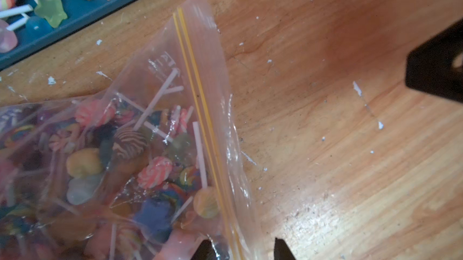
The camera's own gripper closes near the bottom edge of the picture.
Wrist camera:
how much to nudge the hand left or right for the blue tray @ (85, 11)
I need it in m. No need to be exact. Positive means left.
+0.13
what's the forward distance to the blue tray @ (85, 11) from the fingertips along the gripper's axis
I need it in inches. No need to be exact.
5
